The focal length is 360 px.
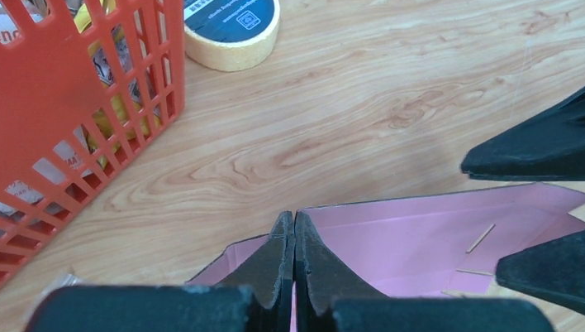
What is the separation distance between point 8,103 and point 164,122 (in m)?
0.156

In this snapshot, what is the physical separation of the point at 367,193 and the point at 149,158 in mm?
208

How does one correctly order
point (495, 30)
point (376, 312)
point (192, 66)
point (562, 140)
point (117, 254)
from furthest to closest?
point (495, 30) → point (192, 66) → point (117, 254) → point (562, 140) → point (376, 312)

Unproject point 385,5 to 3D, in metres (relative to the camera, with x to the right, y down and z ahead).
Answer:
(0.114, -0.196, 0.440)

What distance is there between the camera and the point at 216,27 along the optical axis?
0.347 metres

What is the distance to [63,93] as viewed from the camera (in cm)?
19.0

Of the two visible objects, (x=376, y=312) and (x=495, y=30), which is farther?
(x=495, y=30)

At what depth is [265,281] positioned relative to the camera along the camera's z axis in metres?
0.079

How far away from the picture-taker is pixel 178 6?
0.226 metres

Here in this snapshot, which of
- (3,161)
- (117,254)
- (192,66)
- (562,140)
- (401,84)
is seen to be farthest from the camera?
(401,84)

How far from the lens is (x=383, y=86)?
39.5 centimetres

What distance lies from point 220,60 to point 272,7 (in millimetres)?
75

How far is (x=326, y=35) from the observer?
0.411 m

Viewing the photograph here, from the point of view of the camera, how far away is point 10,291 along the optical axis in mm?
277

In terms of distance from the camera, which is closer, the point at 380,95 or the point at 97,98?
the point at 97,98

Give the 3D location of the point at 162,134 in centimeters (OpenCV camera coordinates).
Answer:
(-12.3, -3.0, 34.1)

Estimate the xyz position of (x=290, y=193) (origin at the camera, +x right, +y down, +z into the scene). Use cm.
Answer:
(-0.2, 2.6, 33.6)

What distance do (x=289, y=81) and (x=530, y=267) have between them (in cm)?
28.3

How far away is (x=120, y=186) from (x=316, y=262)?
0.276 meters

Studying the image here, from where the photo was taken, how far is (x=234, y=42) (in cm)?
34.4

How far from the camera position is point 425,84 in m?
0.403

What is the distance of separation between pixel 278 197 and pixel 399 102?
17.3 cm

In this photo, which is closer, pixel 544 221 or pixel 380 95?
pixel 544 221
